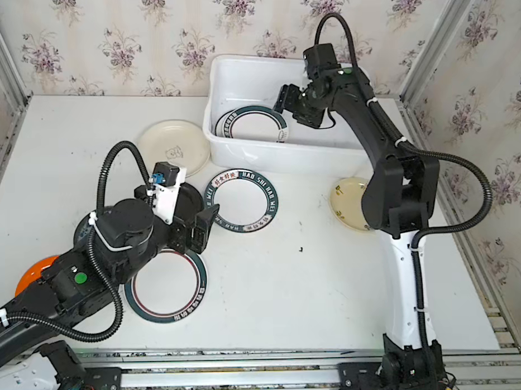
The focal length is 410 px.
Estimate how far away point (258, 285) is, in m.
0.881
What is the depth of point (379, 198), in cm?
62.9
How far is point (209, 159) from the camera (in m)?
1.057
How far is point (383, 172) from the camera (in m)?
0.613
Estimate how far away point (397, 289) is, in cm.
65.5
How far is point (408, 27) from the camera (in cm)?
112.1
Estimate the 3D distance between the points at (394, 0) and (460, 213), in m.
0.577
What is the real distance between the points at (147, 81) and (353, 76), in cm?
66.0
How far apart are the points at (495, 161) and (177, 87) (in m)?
0.845
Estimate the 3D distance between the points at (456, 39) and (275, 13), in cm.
48.2
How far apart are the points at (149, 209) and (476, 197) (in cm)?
89.4
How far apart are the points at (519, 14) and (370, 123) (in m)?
0.495
